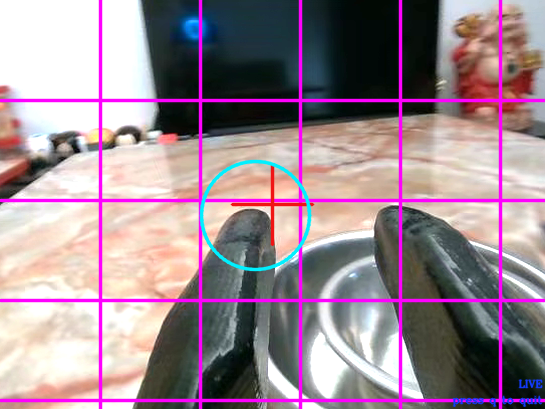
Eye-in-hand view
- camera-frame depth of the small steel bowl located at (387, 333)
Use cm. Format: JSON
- {"result_cm": 20.7}
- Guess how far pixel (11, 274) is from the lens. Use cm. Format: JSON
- {"result_cm": 35.7}
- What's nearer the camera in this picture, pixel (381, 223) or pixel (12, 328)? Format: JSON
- {"result": "pixel (381, 223)"}
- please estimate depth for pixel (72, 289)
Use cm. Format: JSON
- {"result_cm": 32.1}
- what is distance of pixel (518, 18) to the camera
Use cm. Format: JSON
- {"result_cm": 125.9}
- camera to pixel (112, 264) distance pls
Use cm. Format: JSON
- {"result_cm": 35.5}
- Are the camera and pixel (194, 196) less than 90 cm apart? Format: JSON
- {"result": true}
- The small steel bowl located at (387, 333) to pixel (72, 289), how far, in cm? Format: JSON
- {"result_cm": 24.2}
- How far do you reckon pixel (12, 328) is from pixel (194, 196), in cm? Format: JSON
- {"result_cm": 25.3}
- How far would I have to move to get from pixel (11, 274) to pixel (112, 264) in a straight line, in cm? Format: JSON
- {"result_cm": 8.7}
